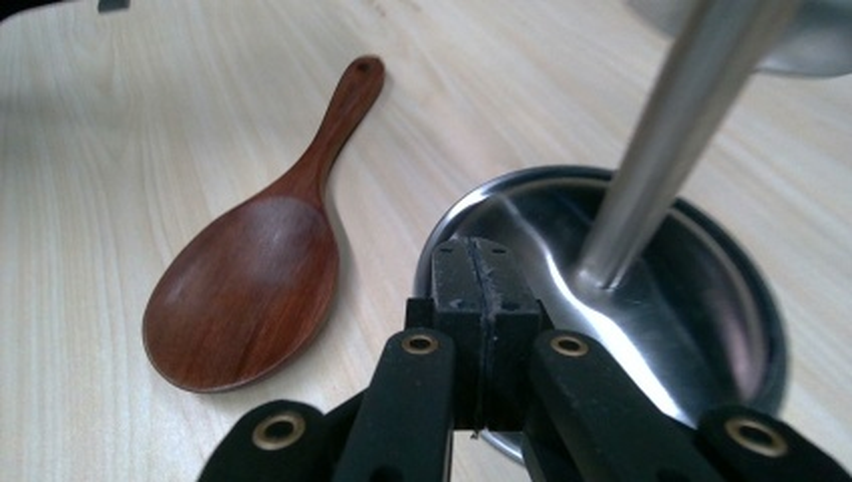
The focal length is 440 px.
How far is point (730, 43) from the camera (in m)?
0.086
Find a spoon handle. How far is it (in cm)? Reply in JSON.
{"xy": [732, 29], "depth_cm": 8.4}
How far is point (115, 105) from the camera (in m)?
0.279
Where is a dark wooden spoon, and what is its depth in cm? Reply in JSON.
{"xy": [244, 292], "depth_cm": 18.6}
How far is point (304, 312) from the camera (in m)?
0.173
